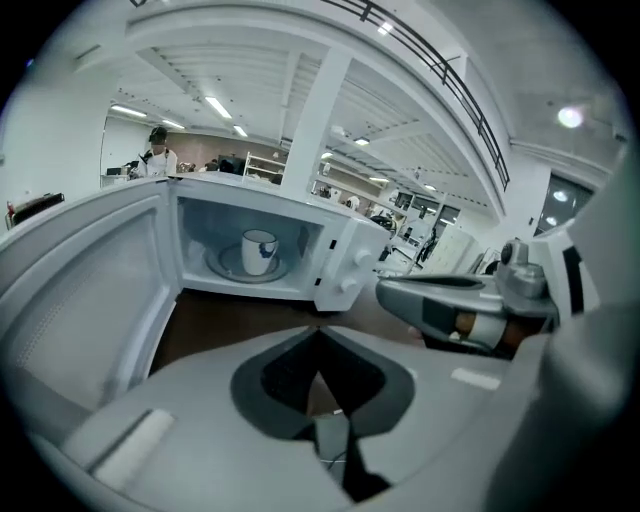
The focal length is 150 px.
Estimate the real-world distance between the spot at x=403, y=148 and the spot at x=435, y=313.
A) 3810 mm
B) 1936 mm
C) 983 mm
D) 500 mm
A
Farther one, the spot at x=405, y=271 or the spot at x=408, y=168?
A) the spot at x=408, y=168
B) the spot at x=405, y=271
A
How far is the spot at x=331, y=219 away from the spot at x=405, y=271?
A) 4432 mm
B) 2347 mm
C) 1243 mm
B
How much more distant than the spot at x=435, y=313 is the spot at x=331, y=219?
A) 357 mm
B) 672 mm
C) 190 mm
C
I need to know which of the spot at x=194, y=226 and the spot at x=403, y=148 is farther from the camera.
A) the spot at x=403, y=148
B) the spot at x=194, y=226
A
